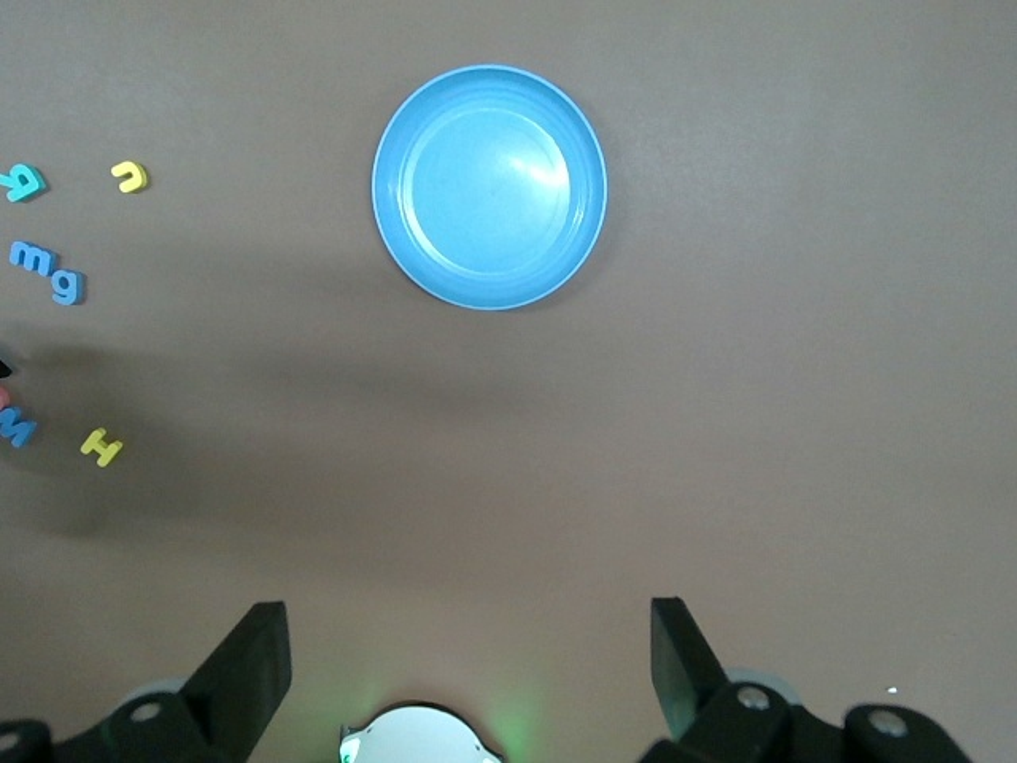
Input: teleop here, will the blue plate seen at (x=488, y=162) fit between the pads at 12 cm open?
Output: No
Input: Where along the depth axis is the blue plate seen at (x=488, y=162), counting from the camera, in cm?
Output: I'd estimate 52.4 cm.
